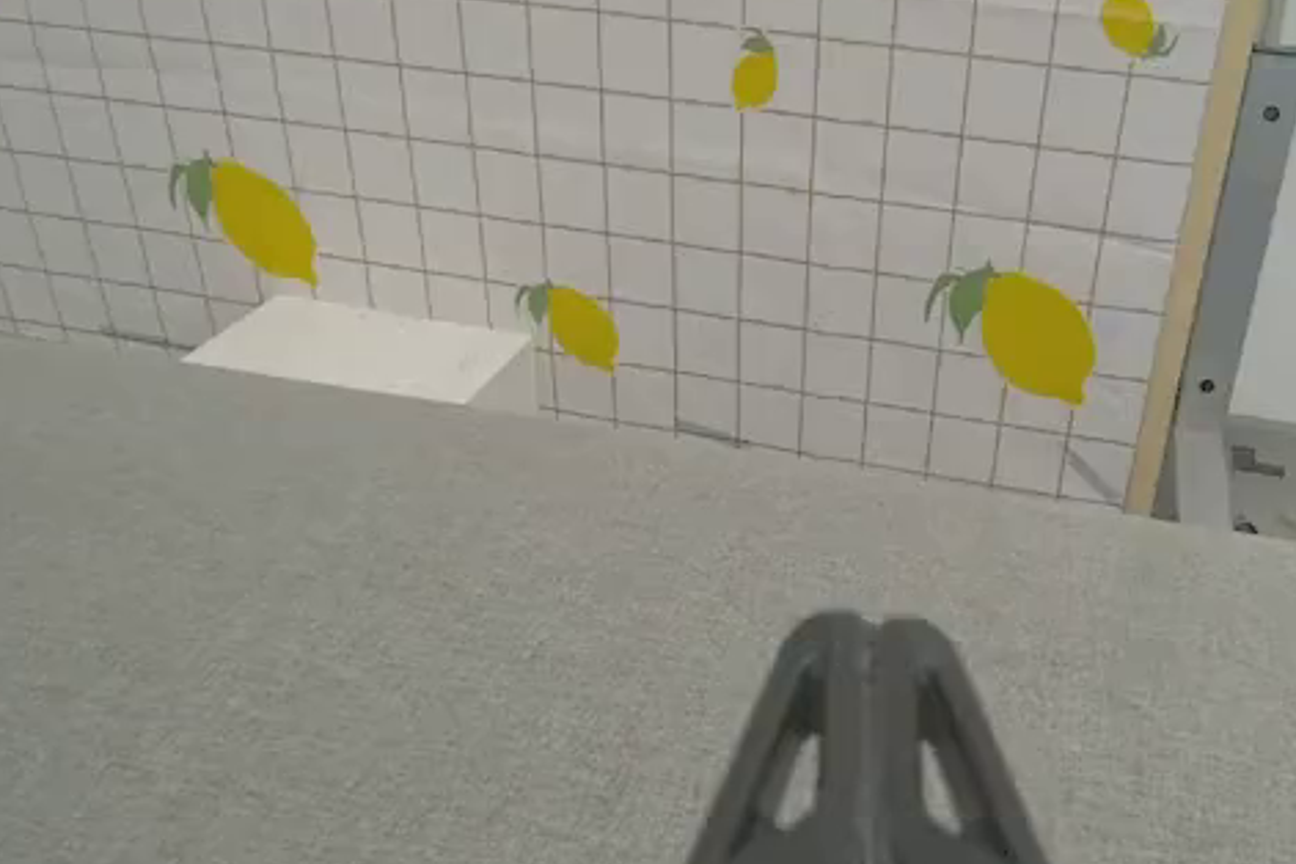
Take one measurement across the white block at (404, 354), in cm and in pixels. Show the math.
Actual size ≈ 23.2 cm
Edge pixels: (229, 327), (533, 375)
Size in pixels = √((533 - 229)² + (375 - 327)²) = 308 px
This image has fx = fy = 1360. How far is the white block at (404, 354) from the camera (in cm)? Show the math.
Depth = focal length × actual size / size in pixels = 1360 × 23.2 / 308 = 102.4 cm
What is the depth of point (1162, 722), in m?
0.35
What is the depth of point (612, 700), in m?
0.34
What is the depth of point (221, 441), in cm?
44.3
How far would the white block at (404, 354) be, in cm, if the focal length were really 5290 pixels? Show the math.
Depth = focal length × actual size / size in pixels = 5290 × 23.2 / 308 = 398.5 cm
